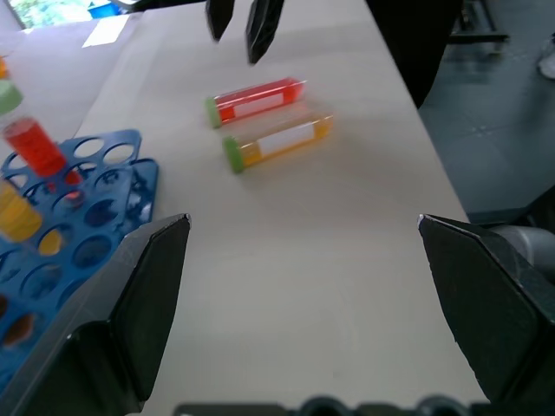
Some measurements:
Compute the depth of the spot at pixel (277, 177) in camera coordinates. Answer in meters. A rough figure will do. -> 0.33 meters.
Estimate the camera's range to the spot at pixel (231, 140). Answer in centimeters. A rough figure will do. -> 33 centimeters.
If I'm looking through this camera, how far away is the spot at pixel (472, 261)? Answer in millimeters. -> 77 millimeters.
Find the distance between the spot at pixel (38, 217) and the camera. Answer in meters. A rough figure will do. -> 0.26 meters.
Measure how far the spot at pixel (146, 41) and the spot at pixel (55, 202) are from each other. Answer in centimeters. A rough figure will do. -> 43 centimeters.
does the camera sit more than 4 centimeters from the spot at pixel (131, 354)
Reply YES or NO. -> YES.
